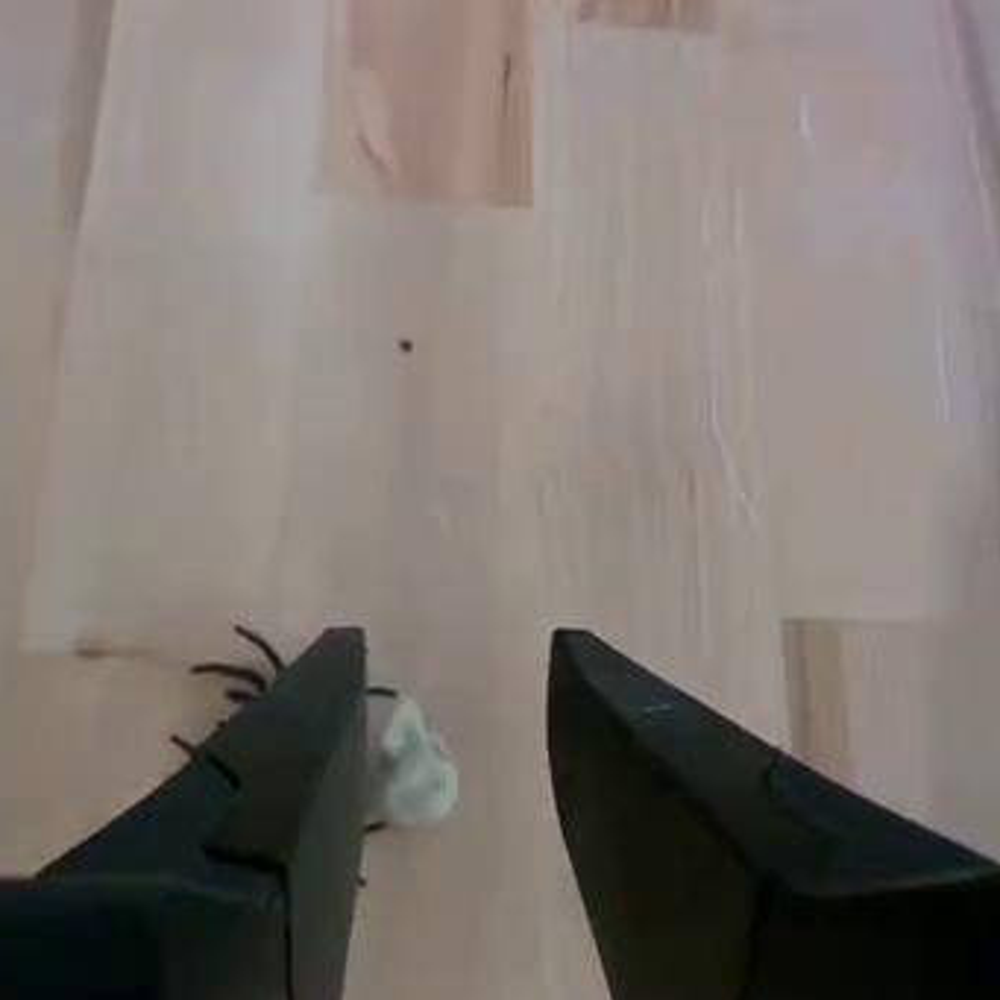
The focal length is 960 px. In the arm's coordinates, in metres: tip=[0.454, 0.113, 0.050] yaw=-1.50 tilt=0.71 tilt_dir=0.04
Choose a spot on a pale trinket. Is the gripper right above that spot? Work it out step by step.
Pale trinket: pixel (409, 766)
Going straight down, the gripper lands at: (444, 737)
Gap right in the image ~ -0.005 m
Gap up in the image ~ -0.005 m
Image right, in the arm's axes = (cos(yaw), sin(yaw)) = (cos(-1.50), sin(-1.50)) = (0.071, -0.997)
Image up, in the arm's axes = (-sin(yaw), cos(yaw)) = (0.997, 0.071)
Move = gap right * image right + gap up * image up = -0.005 * (0.071, -0.997) + (-0.005) * (0.997, 0.071) = (-0.005, 0.005) m
New position = tip + move = (0.454, 0.113) + (-0.005, 0.005) = (0.449, 0.118) m
Length of the move = sqrt((-0.005)**2 + 0.005**2) = 0.007 m
Lined up (within 0.02 m)? 0.007 < 0.02, so yes
